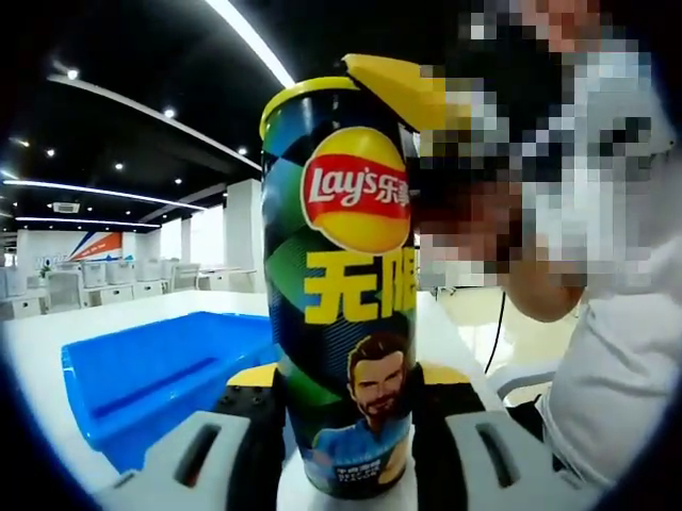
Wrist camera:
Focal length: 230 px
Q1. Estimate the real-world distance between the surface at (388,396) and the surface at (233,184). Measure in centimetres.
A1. Somewhere around 499.7 centimetres.

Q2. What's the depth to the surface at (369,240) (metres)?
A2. Roughly 0.068 metres.

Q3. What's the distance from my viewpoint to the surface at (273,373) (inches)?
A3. The depth is 3.4 inches.

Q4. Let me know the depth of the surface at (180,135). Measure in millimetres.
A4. 2240 millimetres or so.

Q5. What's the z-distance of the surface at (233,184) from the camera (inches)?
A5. 162.4 inches, roughly.

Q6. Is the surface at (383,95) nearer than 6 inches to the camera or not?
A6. yep

